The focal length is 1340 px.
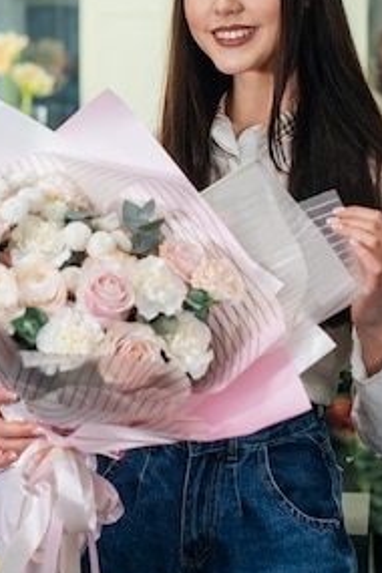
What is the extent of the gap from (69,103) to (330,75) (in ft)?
1.68

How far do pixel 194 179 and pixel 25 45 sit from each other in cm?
50

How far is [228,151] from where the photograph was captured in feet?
5.90

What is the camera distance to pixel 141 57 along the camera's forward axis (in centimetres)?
206

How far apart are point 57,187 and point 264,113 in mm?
543

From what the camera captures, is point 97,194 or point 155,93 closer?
point 97,194

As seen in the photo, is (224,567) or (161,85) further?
(161,85)

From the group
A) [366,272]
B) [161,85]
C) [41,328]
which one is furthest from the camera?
[161,85]

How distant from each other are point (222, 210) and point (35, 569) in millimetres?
455

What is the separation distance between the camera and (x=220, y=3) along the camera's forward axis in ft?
6.00

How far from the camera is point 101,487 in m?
1.47

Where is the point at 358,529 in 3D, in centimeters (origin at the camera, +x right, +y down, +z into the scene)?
(26, 37, 210)

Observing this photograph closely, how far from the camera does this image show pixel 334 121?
1.77 m

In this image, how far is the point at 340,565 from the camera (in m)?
1.51

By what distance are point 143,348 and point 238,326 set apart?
0.42 ft

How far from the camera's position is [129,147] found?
4.65 feet

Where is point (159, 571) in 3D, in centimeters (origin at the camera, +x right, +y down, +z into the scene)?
(-4, 32, 153)

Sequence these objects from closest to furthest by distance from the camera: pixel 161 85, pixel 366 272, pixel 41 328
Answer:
pixel 41 328
pixel 366 272
pixel 161 85

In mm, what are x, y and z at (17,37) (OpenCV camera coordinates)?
(-282, -403, 2134)

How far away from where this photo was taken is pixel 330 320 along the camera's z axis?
1697mm

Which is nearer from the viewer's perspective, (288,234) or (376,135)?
(288,234)

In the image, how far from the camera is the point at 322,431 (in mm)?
1588

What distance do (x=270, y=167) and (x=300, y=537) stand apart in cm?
42
